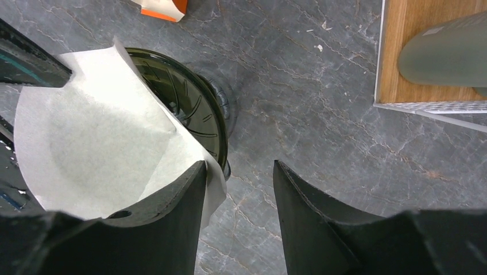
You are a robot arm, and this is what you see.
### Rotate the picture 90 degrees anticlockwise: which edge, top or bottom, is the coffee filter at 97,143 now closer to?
bottom

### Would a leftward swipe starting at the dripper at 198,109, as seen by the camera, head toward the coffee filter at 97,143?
yes

